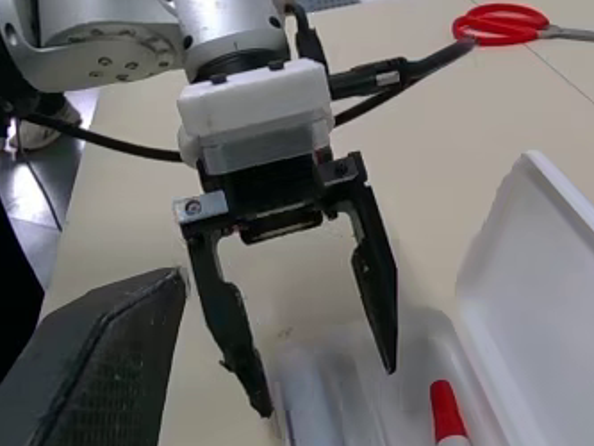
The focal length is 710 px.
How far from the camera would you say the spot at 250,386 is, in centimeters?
29 cm
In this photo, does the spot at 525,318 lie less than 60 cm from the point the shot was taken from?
yes
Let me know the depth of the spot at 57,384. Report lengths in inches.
3 in
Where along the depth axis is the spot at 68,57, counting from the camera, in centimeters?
31 cm
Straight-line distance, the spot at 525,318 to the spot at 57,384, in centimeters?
24 cm
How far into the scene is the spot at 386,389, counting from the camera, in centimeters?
32 cm
